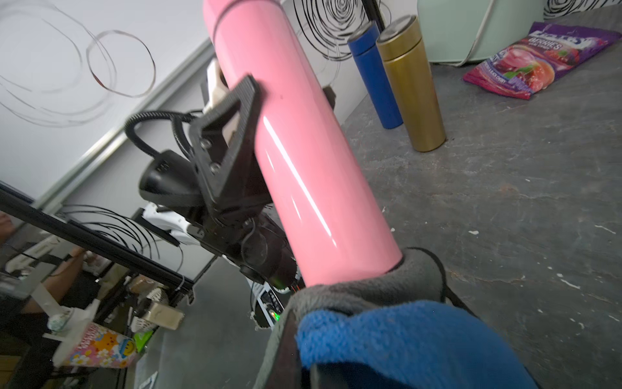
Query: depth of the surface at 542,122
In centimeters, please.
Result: 35.1 cm
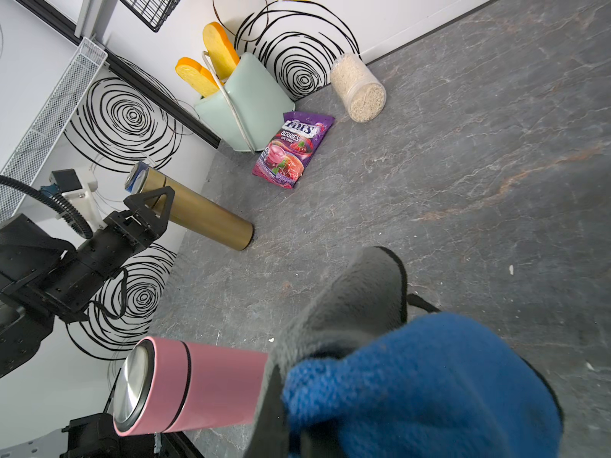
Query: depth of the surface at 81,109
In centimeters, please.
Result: 64.7 cm
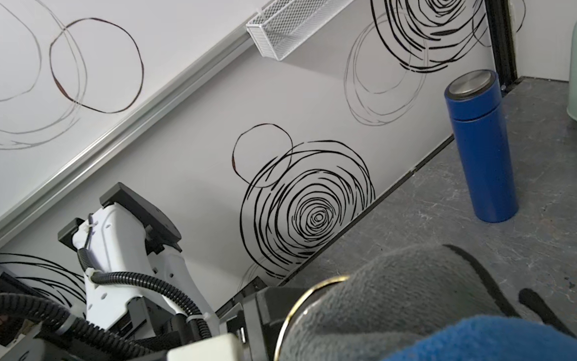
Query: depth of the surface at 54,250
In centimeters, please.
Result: 56.9 cm
